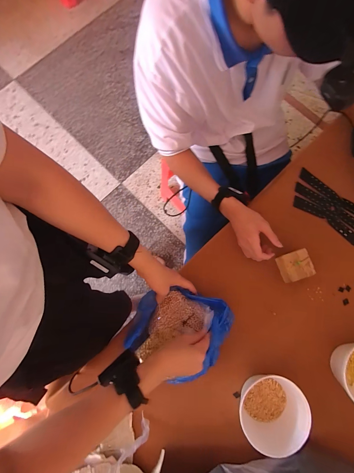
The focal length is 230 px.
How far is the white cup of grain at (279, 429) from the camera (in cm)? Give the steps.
Opposite edges: (275, 375), (275, 458)
Real size ≈ 16.2 cm
Size in pixels = 458 - 375 = 83 px
Depth = focal length * real size / size in pixels = 230 * 16.2 / 83 = 44.9 cm
